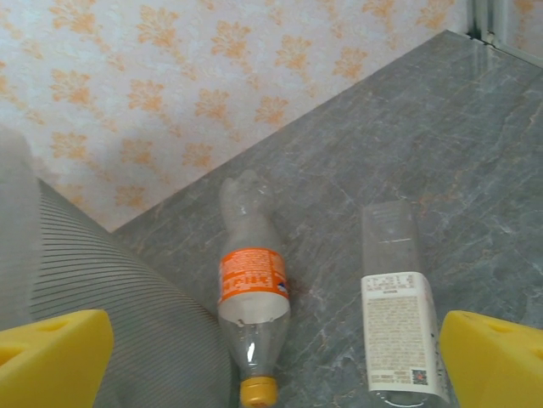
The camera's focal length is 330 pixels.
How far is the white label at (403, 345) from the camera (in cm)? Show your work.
Real span: about 7.8 cm
Edges: (397, 273), (408, 390)
Apparent span = sqrt((408 - 397)^2 + (390 - 273)^2) = 118 px
Depth = focal length * real span / apparent span = 330 * 7.8 / 118 = 21.8 cm
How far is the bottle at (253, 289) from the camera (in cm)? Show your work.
Real span: about 6.4 cm
Edges: (220, 289), (286, 289)
Apparent span = 286 - 220 = 66 px
Depth = focal length * real span / apparent span = 330 * 6.4 / 66 = 32.0 cm
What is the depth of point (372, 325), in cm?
23.4
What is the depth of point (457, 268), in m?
0.30
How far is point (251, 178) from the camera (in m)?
0.43
